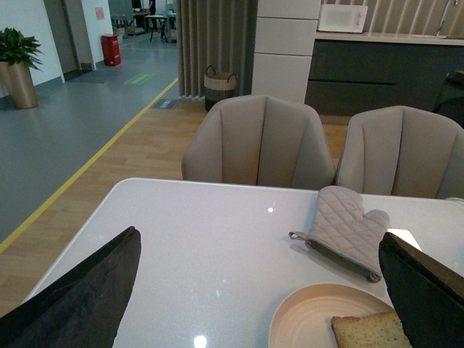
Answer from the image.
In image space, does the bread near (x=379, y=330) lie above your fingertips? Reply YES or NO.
NO.

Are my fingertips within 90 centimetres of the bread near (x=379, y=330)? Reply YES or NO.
YES.

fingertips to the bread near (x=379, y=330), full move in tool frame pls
Right by 19.7 centimetres, down by 31.3 centimetres and forward by 16.1 centimetres.

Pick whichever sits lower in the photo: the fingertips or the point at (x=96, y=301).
The point at (x=96, y=301).

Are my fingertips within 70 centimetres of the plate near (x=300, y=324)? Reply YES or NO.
YES.

